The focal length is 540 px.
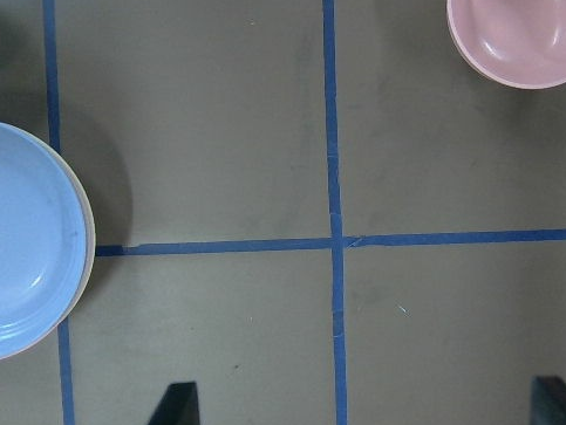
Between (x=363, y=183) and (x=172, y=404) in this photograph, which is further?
(x=363, y=183)

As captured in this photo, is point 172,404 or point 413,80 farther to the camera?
point 413,80

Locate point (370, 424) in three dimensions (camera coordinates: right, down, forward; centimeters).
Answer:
(8.1, 19.4, 49.8)

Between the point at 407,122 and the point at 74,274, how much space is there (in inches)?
12.47

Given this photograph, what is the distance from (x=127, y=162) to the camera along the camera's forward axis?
491mm

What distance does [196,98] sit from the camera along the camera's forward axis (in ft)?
1.58

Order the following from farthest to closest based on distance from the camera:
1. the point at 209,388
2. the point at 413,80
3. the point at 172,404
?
the point at 209,388 > the point at 413,80 > the point at 172,404

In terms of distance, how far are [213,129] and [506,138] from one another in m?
0.26

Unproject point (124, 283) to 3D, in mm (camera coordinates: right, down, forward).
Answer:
(-141, 64, 500)

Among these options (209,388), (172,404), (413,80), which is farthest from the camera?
(209,388)

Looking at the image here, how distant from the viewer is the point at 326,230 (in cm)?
48.5

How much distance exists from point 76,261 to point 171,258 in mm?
78

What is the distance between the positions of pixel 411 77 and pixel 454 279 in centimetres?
18.5

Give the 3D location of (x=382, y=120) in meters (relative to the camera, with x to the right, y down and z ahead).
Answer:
(0.088, -0.082, 0.474)

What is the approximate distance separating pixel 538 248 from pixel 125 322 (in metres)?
0.38

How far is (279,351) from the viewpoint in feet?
1.63

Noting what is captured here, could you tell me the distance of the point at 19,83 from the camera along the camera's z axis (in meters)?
0.49

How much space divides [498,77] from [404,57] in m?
0.09

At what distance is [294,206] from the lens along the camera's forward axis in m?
0.49

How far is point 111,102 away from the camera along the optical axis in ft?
1.60

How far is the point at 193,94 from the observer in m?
0.48

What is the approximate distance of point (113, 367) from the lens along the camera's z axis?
1.664 feet

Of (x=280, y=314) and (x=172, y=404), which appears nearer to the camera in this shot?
(x=172, y=404)
